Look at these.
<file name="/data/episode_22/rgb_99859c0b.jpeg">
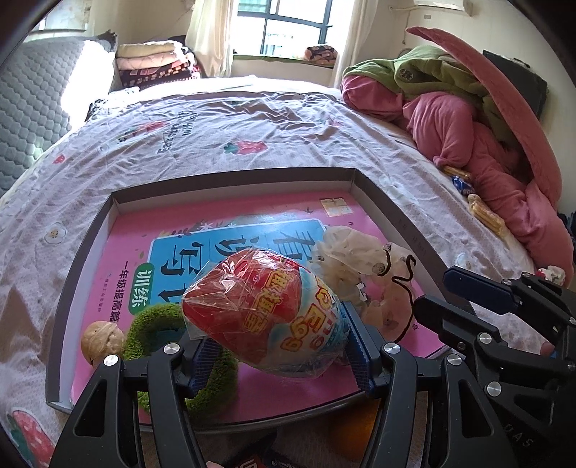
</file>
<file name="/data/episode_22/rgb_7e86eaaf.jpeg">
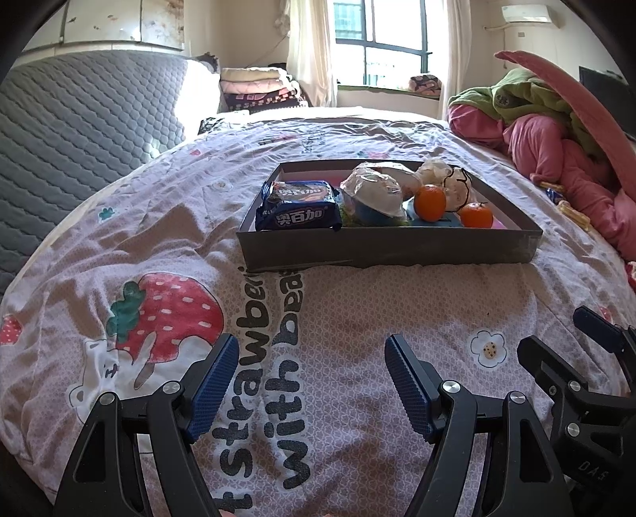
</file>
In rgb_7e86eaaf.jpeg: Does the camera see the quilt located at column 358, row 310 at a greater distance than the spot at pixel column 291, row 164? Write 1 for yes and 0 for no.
0
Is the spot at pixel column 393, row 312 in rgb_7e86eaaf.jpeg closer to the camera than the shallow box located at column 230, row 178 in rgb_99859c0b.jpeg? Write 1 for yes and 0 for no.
1
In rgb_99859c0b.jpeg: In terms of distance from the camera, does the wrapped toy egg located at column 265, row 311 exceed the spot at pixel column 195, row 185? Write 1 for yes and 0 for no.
0
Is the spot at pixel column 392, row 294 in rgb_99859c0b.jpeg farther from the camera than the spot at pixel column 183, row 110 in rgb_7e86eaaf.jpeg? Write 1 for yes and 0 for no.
0
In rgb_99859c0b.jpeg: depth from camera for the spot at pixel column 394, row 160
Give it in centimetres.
approx. 38.8cm
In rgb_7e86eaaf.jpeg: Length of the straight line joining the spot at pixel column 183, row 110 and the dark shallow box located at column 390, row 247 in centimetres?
approx. 128.9cm
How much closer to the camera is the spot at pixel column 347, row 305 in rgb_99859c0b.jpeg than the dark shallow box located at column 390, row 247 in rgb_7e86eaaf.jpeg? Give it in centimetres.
7.9cm
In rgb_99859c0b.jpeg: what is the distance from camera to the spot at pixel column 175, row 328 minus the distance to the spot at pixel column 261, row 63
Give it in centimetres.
approx. -181.6cm
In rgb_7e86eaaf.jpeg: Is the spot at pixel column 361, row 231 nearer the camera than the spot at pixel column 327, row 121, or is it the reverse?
the spot at pixel column 361, row 231
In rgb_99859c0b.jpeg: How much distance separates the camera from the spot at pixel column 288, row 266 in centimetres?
approx. 9.0cm
